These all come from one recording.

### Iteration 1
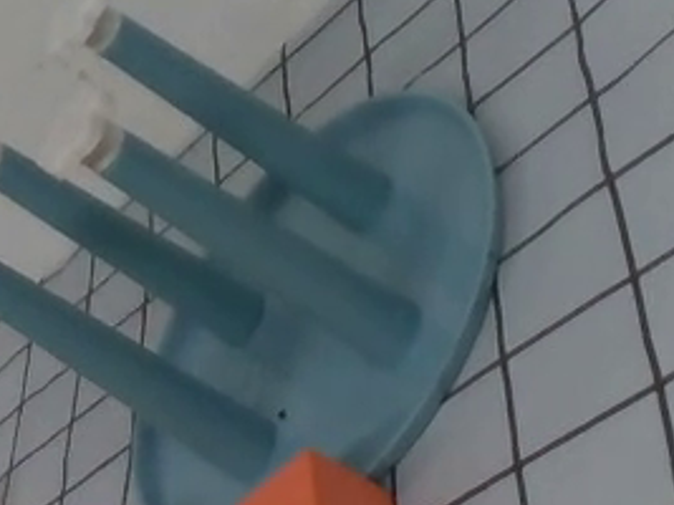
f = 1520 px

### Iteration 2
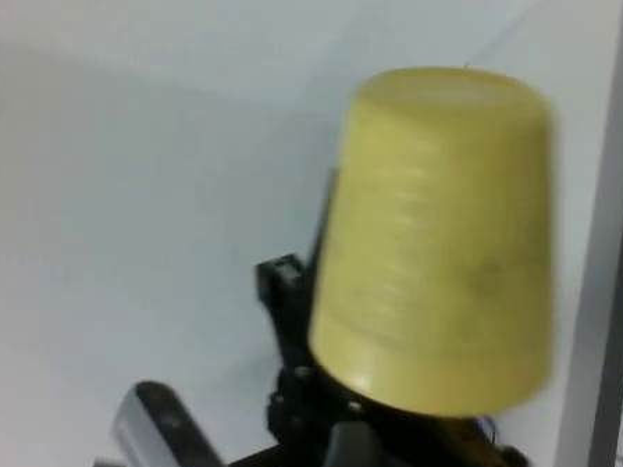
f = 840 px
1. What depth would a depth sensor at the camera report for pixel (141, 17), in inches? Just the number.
47.9
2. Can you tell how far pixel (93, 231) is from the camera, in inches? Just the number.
53.4
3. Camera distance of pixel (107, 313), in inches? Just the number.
53.8
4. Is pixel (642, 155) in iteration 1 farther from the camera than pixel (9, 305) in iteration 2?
No.
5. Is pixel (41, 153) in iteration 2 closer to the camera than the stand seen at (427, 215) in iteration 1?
No.
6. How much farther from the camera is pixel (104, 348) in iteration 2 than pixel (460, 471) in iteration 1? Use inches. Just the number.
36.9
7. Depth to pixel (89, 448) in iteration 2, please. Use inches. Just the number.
53.3
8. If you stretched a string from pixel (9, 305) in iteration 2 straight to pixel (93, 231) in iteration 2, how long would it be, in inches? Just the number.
6.8
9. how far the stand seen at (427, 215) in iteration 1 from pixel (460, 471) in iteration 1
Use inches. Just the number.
3.7
